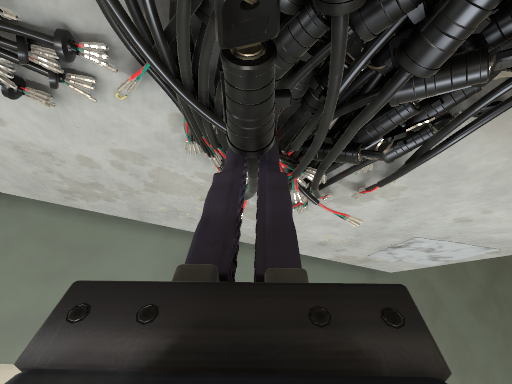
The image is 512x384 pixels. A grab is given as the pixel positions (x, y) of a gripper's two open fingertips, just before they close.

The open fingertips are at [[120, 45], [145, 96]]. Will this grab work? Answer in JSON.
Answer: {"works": false, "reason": "slips"}

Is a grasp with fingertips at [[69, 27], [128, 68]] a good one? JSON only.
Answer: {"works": false, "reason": "finger_hits_object"}

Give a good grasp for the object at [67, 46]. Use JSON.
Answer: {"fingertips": [[82, 23], [100, 67]]}

